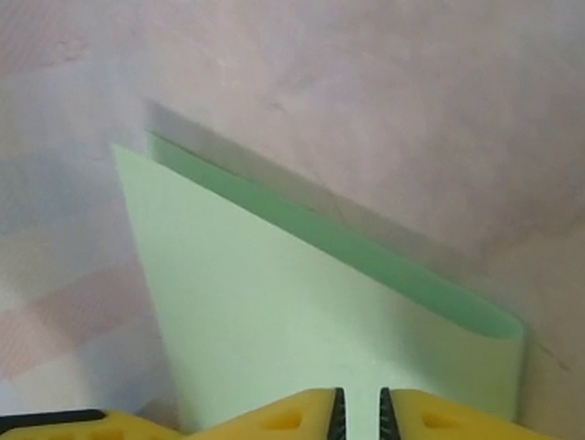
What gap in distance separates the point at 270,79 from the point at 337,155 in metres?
0.019

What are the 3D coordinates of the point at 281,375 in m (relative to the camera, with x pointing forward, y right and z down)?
(0.136, -0.002, 0.034)

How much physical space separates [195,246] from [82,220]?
0.064 m

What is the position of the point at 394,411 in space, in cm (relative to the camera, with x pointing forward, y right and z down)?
(8.1, 1.4, 2.5)

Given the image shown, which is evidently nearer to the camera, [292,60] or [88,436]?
[292,60]

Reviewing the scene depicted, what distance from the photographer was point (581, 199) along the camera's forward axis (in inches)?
2.73

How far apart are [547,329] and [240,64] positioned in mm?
68

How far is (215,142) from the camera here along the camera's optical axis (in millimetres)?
124

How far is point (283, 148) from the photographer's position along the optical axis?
10.8 cm

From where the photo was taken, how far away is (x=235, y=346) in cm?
14.7

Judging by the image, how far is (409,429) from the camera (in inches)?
2.94

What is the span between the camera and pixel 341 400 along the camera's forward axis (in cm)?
9.2

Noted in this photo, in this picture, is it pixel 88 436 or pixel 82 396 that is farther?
pixel 82 396

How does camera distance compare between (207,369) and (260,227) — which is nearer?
(260,227)

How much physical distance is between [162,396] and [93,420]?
0.068ft

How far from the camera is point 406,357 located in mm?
102

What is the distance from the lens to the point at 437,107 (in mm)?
80
